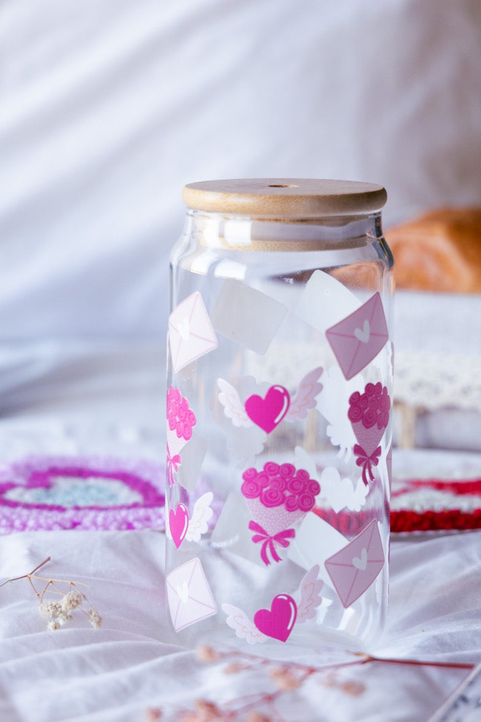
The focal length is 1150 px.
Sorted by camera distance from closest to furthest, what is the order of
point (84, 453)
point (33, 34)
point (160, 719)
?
1. point (160, 719)
2. point (84, 453)
3. point (33, 34)

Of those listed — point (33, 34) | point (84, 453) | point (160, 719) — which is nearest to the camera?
point (160, 719)

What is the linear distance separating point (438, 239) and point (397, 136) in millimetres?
338

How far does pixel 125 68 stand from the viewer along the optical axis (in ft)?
4.06

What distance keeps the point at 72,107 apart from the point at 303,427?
0.61 m

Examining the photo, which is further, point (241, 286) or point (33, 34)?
point (33, 34)

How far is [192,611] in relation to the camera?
23.1 inches

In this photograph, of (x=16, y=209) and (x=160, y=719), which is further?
(x=16, y=209)

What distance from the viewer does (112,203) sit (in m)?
1.25

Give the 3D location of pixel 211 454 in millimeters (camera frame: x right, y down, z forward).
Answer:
(-16, 53, 656)

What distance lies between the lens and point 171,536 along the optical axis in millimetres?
607

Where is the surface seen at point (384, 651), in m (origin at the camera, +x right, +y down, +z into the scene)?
(0.07, 0.15, 0.58)

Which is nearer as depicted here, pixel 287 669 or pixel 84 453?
pixel 287 669

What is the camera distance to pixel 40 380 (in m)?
1.11

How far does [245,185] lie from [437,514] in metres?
0.29

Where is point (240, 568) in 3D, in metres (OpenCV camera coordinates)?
(0.00, 0.10, 0.58)

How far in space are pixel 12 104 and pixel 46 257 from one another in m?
0.16

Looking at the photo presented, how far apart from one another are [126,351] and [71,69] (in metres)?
0.30

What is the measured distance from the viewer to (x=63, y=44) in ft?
4.02

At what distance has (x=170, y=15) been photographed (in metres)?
1.24

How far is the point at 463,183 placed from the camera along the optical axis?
4.49 ft

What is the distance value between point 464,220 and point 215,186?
1.67 ft

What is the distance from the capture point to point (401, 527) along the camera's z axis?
2.44 feet
